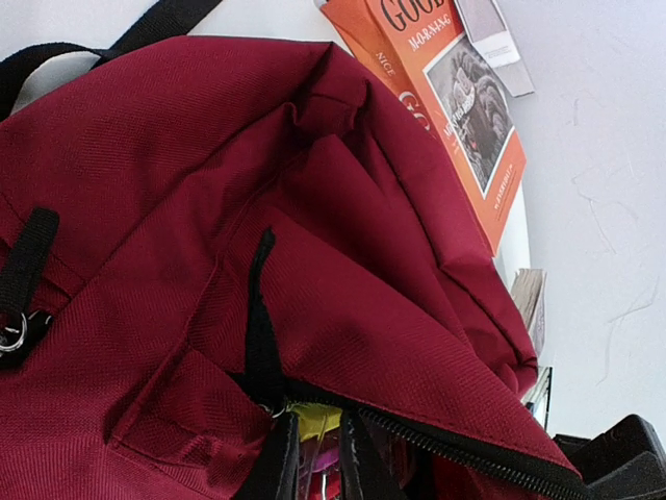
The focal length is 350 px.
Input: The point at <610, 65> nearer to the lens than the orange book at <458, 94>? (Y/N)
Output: N
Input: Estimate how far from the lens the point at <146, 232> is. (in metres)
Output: about 0.122 metres
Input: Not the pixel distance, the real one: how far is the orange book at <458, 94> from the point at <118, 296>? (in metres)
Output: about 0.310 metres
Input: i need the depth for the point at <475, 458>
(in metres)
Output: about 0.073 metres
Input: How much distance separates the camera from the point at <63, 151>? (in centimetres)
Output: about 9.9 centimetres
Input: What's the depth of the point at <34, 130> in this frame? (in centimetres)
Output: about 8.9 centimetres
